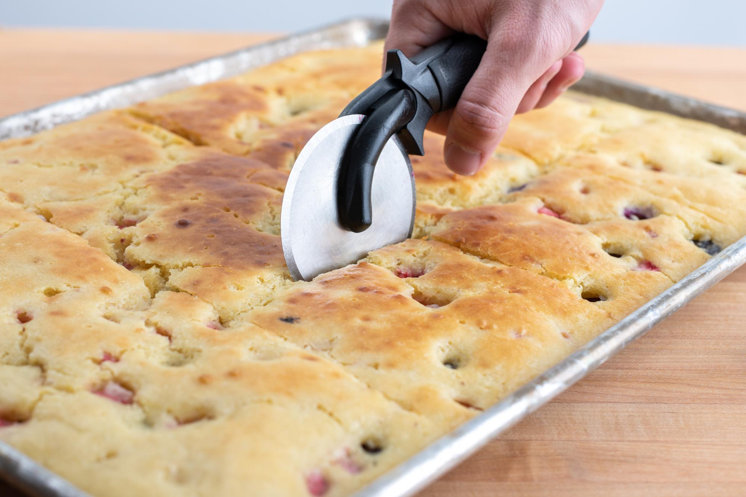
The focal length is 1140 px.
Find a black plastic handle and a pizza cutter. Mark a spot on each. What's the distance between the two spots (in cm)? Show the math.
Black plastic handle: at (401, 113), depth ≈ 60.4 cm
Pizza cutter: at (367, 148), depth ≈ 58.9 cm
Difference in the image plane ≈ 2.7 cm
Depth difference = 60.4 − 58.9 = 1.5 cm
Distance = √(difference in the image plane² + depth difference²) = √(2.7² + 1.5²) = 3.1 cm
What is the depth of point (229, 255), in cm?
60.6
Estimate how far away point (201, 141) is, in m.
0.747
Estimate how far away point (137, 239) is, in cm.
62.2
